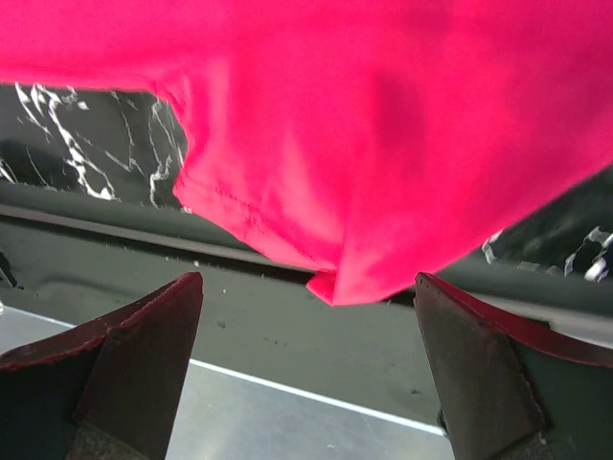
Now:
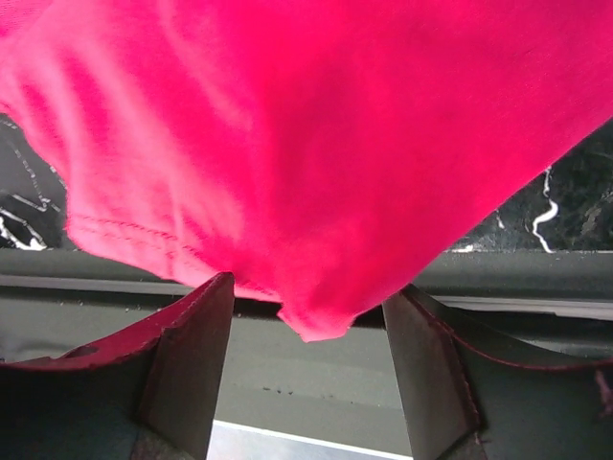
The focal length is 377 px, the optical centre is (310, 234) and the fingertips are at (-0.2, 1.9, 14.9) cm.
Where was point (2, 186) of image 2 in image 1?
[98, 144]
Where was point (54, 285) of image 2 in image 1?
[102, 229]
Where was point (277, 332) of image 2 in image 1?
[290, 293]
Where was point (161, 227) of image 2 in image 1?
[250, 201]
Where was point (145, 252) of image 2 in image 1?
[230, 216]
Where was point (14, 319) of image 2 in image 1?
[50, 253]
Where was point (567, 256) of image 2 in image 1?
[500, 266]
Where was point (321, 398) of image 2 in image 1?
[309, 351]
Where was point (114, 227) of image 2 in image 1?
[216, 194]
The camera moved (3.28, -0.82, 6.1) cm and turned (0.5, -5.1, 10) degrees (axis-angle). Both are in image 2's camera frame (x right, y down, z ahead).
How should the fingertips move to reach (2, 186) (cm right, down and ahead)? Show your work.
Same point in image 1: (98, 144)
Lens distortion: small
With the camera's turn undone = (98, 144) rotated by (-0.5, 5.1, -10) degrees = (129, 185)
Parallax in x = 129 - 2 = 127 px
Pixels from centre = 129 - 310 = -181 px
Depth = (focal length * move right - pixels from centre * move ahead) / parallax = (377 * 3.28 - (-181) * 6.1) / 127 = (1236.56 - (-1104.1)) / 127 = 2340.66 / 127 = 18.4 cm
Right of the camera: about -15.3 cm
Down from the camera: about -2.4 cm
Offset = (right, down, depth) - fingertips = (-15.3, -2.4, 18.4) - (-0.2, 1.9, 14.9) = (-15.1, -4.3, 3.5) cm
Between the fingers? no
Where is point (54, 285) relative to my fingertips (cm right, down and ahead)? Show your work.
Same point in image 1: (102, 229)
Lens distortion: small
With the camera's turn undone = (102, 229) rotated by (-0.5, 5.1, -10) degrees = (146, 264)
Parallax in x = 146 - 54 = 92 px
Pixels from centre = 146 - 310 = -164 px
Depth = (focal length * move right - pixels from centre * move ahead) / parallax = (377 * 3.28 - (-164) * 6.1) / 92 = (1236.56 - (-1000.4)) / 92 = 2236.96 / 92 = 24.3 cm
Right of the camera: about -16.8 cm
Down from the camera: about 3.3 cm
Offset = (right, down, depth) - fingertips = (-16.8, 3.3, 24.3) - (-0.2, 1.9, 14.9) = (-16.6, 1.4, 9.4) cm
Between the fingers? no
